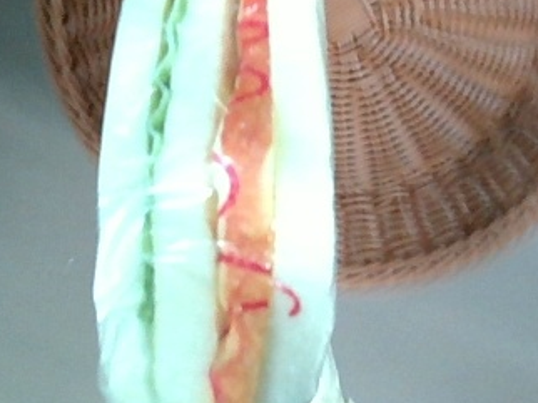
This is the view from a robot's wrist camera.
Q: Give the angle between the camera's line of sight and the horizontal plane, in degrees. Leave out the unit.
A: 61
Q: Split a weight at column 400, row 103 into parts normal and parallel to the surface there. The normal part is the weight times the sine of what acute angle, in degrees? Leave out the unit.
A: 88
